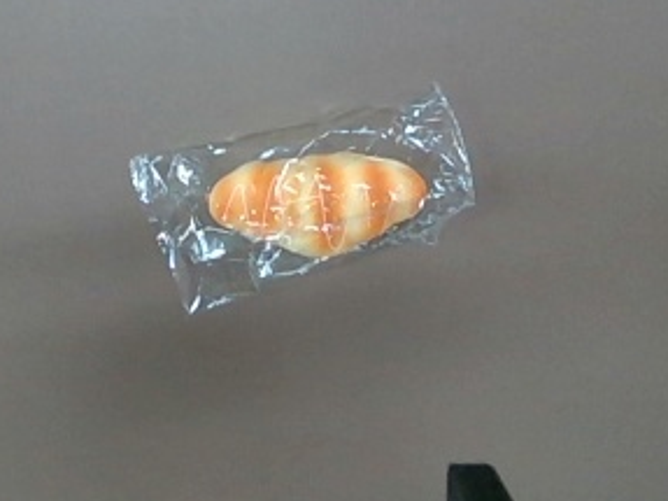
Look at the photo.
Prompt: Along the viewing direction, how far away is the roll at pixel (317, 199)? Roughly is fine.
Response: It's about 54 centimetres away.

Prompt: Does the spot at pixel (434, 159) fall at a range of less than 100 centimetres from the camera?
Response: Yes.

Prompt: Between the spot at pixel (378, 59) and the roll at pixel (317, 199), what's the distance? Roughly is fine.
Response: Straight line: 10 centimetres.

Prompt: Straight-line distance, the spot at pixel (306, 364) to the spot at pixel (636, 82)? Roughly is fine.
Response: 28 centimetres or so.

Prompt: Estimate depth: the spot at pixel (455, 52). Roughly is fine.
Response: Approximately 56 centimetres.

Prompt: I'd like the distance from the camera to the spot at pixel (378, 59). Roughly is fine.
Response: About 55 centimetres.

